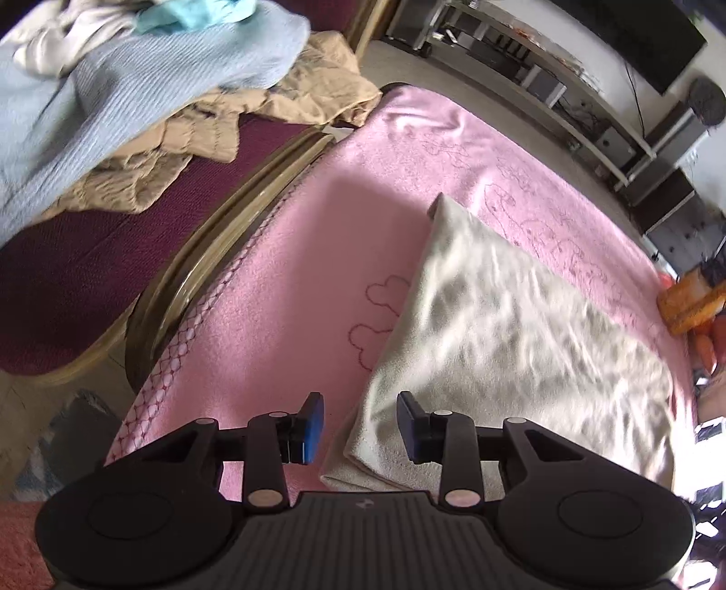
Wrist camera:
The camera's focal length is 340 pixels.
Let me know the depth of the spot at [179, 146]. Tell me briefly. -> Looks like 142 millimeters.
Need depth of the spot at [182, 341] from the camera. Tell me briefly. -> About 177 millimeters.
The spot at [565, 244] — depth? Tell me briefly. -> About 377 millimeters from the camera.
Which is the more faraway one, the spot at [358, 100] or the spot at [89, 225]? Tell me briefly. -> The spot at [358, 100], I'd say.
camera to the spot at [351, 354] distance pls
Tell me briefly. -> About 212 millimeters from the camera.
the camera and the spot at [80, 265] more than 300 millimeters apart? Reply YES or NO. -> NO.
